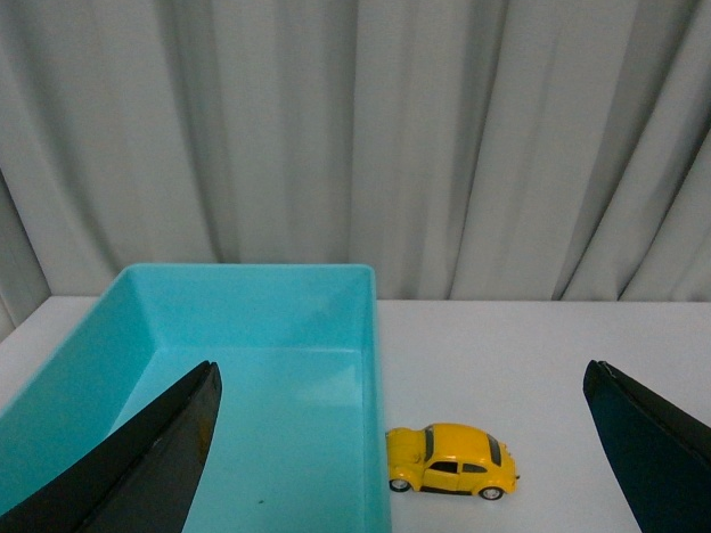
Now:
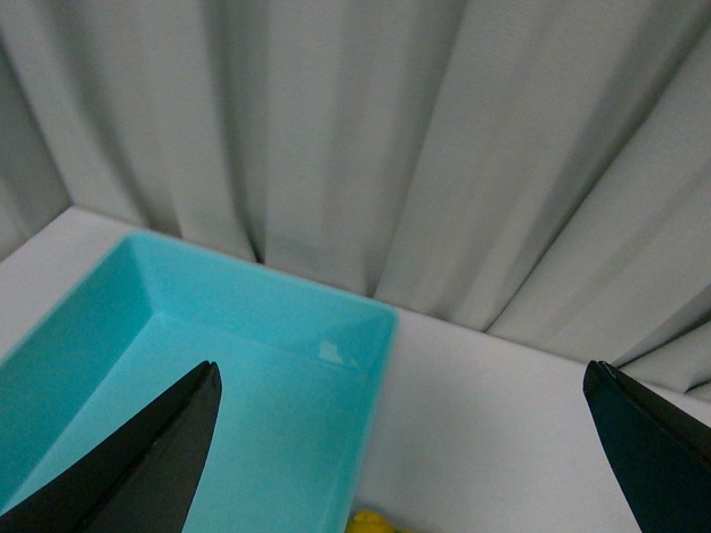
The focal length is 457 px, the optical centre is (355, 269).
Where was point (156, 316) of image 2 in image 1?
[159, 351]
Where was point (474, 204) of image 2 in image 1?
[403, 174]
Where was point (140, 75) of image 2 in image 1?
[116, 144]
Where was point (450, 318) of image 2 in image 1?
[415, 294]
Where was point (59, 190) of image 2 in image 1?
[41, 283]
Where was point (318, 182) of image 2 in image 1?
[279, 192]
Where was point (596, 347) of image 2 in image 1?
[537, 281]
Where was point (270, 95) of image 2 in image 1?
[229, 127]
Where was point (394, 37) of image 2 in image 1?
[313, 60]
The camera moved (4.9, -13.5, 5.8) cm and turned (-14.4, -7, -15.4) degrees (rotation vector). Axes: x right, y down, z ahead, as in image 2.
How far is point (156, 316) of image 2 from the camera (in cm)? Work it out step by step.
Same point in image 1: (159, 351)
Lens distortion: small
Without the rotation = (159, 351) rotated by (14.4, 7, 15.4) degrees = (223, 190)
Disparity in y = 190 - 316 = -126 px
Pixels from centre = 190 - 269 = -79 px
Depth = (focal length · move down - pixels from centre · move ahead) / disparity = (457 · (-13.5) - (-79) · 5.8) / (-126) = (-6169.5 - (-458.2)) / (-126) = -5711.3 / (-126) = 45.3 cm
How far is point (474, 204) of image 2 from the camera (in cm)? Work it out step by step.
Same point in image 1: (403, 174)
Lens distortion: small
Without the rotation = (403, 174) rotated by (14.4, 7, 15.4) degrees = (510, 69)
Disparity in y = 69 - 204 = -135 px
Pixels from centre = 69 - 269 = -200 px
Depth = (focal length · move down - pixels from centre · move ahead) / disparity = (457 · (-13.5) - (-200) · 5.8) / (-135) = (-6169.5 - (-1160)) / (-135) = -5009.5 / (-135) = 37.1 cm
